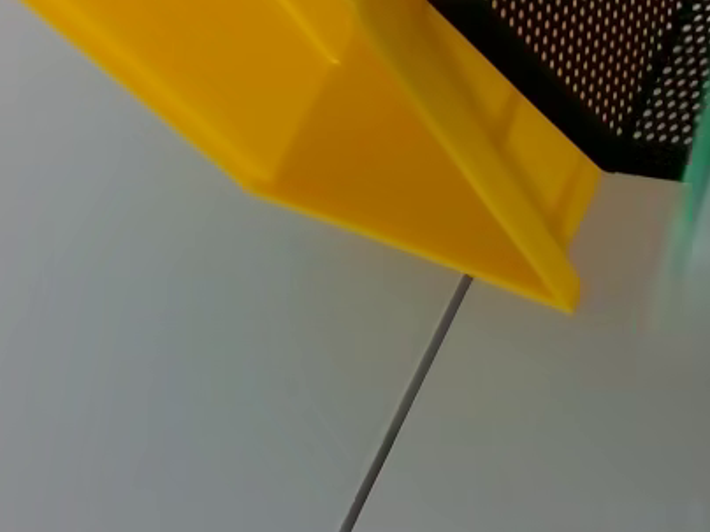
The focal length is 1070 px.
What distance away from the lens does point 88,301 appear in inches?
18.65

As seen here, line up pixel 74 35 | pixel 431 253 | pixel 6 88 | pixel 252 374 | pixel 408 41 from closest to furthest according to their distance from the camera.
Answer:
1. pixel 408 41
2. pixel 74 35
3. pixel 431 253
4. pixel 252 374
5. pixel 6 88

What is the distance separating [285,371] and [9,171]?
19.0 centimetres

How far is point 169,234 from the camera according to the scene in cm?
46.9

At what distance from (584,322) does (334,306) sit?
0.099 m

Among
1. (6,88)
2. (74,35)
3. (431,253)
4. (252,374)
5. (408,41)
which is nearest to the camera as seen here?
(408,41)

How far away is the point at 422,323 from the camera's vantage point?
1.342ft

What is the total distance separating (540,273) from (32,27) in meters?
0.340

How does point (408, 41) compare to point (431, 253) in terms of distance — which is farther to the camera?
point (431, 253)

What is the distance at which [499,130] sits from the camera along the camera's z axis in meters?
0.273

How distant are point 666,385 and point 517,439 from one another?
54 mm

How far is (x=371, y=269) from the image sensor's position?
42.5 centimetres

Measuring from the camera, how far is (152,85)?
0.344 m

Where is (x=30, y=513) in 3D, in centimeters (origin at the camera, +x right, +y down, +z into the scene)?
(-13.5, 10.3, 44.8)

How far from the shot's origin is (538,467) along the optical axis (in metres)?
0.374

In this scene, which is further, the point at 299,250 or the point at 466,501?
the point at 299,250

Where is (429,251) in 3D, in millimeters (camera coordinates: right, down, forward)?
(26, -5, 372)

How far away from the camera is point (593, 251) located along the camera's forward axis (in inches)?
15.49

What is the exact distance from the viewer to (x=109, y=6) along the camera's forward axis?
12.47 inches

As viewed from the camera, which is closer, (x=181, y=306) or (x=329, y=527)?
(x=329, y=527)

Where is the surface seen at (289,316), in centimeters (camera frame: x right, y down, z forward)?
(-2.7, 2.1, 43.2)

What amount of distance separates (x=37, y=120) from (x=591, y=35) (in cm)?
35.4
